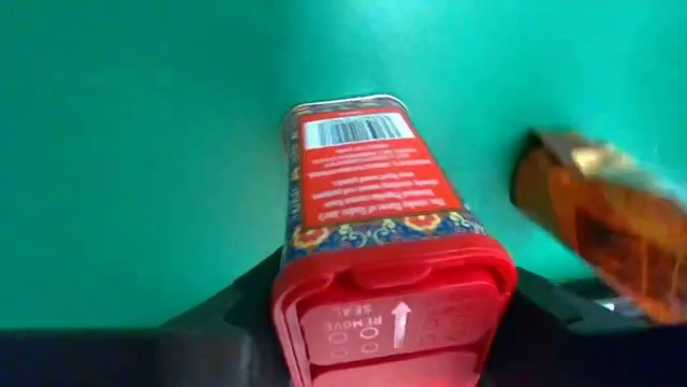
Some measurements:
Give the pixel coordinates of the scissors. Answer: no scissors in this image
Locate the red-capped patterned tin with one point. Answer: (x=376, y=230)
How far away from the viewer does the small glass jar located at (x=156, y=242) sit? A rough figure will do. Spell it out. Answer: not in the image
